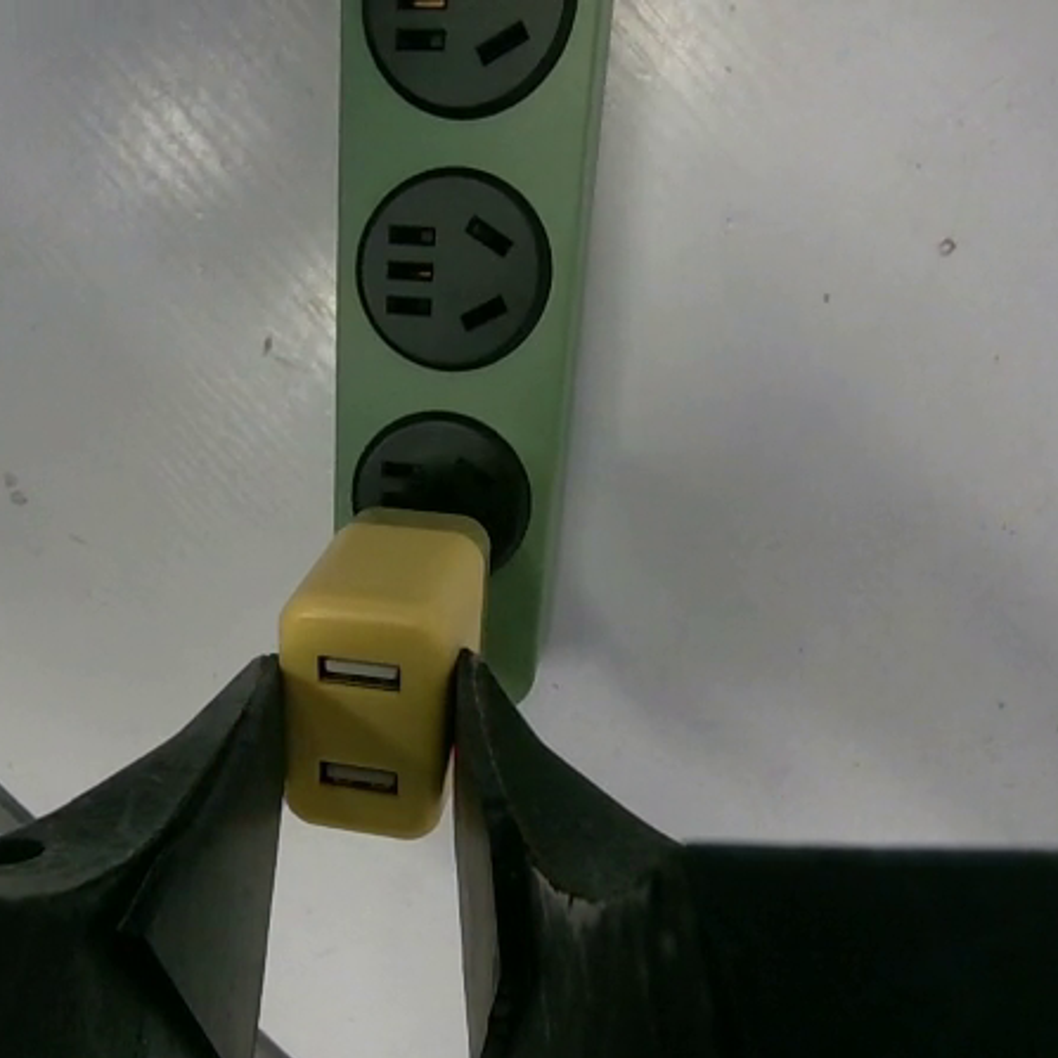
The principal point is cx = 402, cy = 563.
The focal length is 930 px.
**Question:** Relative to the camera, what is the 3D location of the yellow plug? Give three values in millimeters along the axes x right, y down, z forward.
**Answer:** [-4, 9, 131]

**Question:** position of the long green power strip wrt camera, x right, y down, z forward, units millimeters?
**Answer:** [23, -72, 161]

